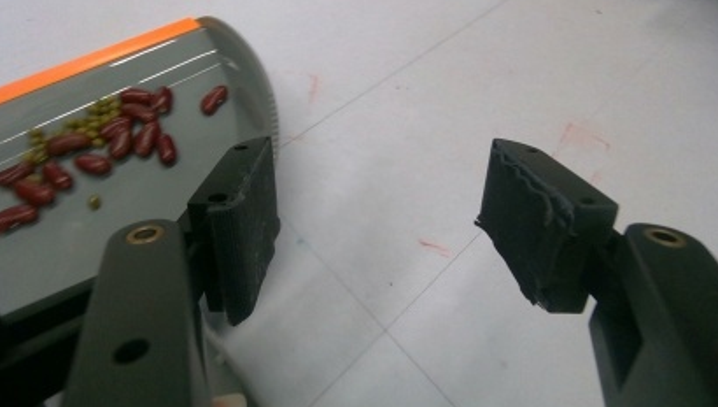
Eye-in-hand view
pixel (60, 86) depth from viewpoint (m): 0.180
pixel (76, 134) to pixel (23, 97) dist (m): 0.038
pixel (650, 253) distance from viewpoint (m): 0.067
